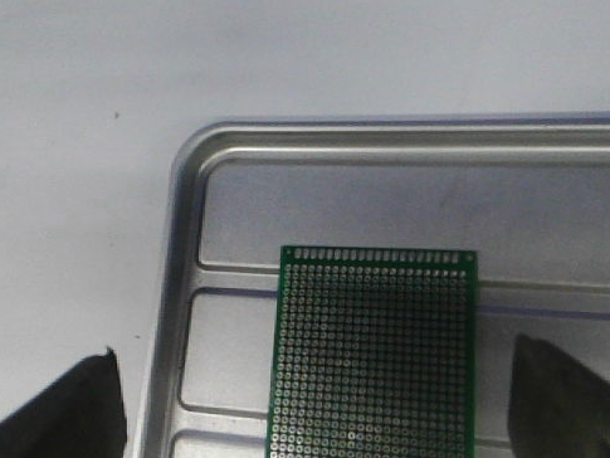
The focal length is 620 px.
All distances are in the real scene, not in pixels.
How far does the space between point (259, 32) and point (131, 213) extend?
0.259 feet

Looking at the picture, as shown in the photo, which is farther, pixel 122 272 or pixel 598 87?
pixel 122 272

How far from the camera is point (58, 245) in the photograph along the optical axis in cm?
22.1

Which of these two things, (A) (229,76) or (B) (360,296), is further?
(A) (229,76)

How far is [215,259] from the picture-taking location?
0.204 metres

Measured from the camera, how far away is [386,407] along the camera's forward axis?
0.182 metres

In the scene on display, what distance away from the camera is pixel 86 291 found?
8.47 inches

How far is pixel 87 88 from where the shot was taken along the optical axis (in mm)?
233

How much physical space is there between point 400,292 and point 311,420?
4.7 cm

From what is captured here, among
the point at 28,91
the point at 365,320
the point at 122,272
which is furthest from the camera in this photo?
the point at 28,91

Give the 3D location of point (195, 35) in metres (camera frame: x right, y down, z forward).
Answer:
(-0.040, -0.071, 0.228)

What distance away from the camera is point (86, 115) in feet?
0.757

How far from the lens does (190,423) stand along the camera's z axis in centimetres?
19.4

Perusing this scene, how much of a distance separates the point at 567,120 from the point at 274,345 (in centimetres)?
11.1

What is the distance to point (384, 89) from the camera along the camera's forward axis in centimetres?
20.6

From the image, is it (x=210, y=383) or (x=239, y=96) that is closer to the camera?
(x=210, y=383)

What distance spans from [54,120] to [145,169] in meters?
0.044

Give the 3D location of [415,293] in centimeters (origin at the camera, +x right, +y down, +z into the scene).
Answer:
(3.3, 2.0, 18.7)

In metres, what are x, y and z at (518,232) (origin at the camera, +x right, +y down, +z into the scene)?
(0.063, 0.001, 0.185)

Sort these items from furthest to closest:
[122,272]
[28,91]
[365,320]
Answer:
1. [28,91]
2. [122,272]
3. [365,320]

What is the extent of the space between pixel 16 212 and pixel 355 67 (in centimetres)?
13.3

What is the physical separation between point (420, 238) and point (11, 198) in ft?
0.491

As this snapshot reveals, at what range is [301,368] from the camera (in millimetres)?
190
